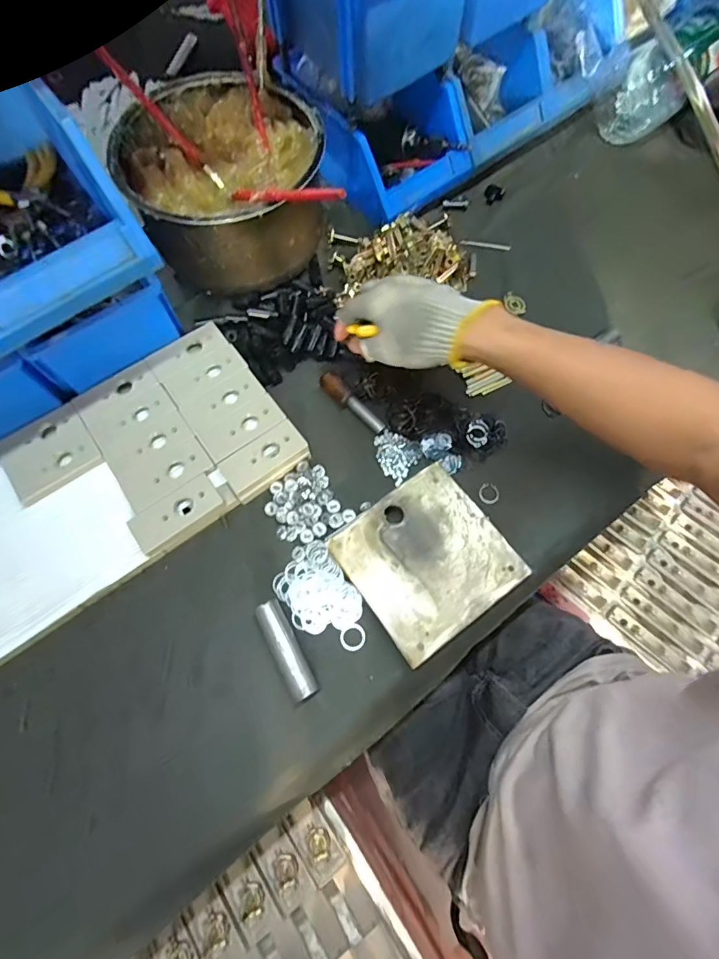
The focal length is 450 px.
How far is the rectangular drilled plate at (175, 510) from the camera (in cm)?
47.4
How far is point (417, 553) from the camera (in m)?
0.45
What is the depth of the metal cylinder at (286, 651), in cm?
42.9
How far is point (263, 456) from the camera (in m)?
0.49
